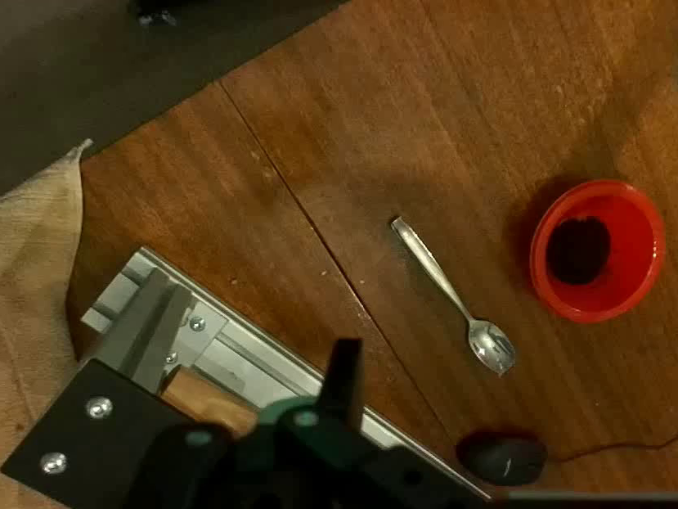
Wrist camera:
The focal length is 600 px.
[request] Going by the picture, should the corded mouse be shifted left or right to make it more off-centre?
[reply] right
[request] Would turning the camera left swing it away from or toward the corded mouse?
[reply] away from
